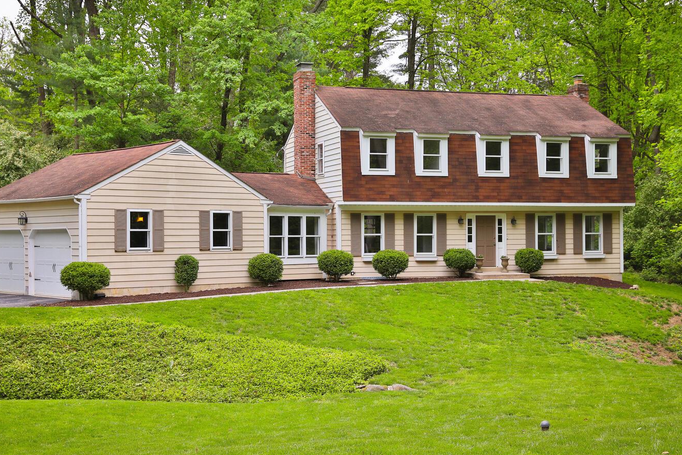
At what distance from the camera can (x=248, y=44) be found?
2889cm

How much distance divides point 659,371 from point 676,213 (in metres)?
16.7

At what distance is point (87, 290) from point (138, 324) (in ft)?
13.7

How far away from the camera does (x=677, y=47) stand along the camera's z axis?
20.8 m

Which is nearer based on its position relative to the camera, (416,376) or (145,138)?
(416,376)

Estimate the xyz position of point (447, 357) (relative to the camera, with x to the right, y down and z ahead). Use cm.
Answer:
(251, 306, 1557)

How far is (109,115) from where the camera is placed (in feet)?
93.9

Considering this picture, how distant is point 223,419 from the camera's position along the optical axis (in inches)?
414

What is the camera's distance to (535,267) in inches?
1041

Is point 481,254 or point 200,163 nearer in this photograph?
point 200,163

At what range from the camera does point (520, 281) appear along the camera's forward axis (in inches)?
951

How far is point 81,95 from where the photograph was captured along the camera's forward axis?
32886mm

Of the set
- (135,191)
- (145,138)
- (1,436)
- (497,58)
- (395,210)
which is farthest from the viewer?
(497,58)

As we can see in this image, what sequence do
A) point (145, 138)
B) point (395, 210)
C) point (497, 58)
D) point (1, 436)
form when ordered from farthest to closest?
point (497, 58) > point (145, 138) > point (395, 210) > point (1, 436)

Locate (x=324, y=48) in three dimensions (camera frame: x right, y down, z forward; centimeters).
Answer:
(-93, -987, 3662)

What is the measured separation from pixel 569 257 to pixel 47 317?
66.9ft

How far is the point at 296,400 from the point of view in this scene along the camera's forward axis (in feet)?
39.5

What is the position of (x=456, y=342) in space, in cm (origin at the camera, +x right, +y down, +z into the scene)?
(300, 297, 1720)

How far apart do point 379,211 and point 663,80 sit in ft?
40.7

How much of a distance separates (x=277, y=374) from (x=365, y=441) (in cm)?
508

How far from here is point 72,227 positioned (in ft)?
65.4

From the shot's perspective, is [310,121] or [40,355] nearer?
[40,355]

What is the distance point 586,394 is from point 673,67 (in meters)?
15.0
